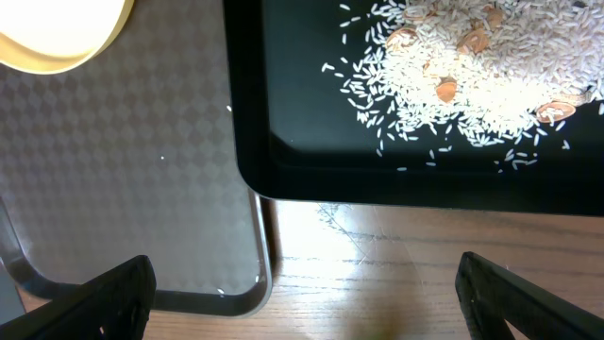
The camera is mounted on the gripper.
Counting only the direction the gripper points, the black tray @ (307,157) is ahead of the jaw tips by 0.140 meters.
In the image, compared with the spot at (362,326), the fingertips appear higher.
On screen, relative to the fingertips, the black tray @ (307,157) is higher.
